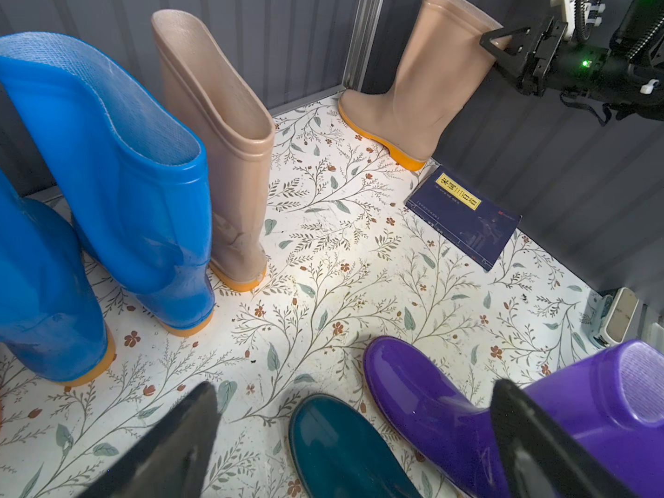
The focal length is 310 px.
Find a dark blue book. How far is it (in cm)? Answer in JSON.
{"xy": [465, 217], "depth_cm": 59.0}
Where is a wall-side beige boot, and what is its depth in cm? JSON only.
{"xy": [211, 99], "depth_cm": 22.9}
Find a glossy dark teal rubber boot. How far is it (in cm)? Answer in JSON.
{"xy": [344, 460], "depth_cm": 29.4}
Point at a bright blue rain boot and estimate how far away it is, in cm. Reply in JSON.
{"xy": [124, 157], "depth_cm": 18.1}
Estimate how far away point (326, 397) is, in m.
0.34
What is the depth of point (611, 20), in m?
0.45
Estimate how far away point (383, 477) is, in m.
0.29
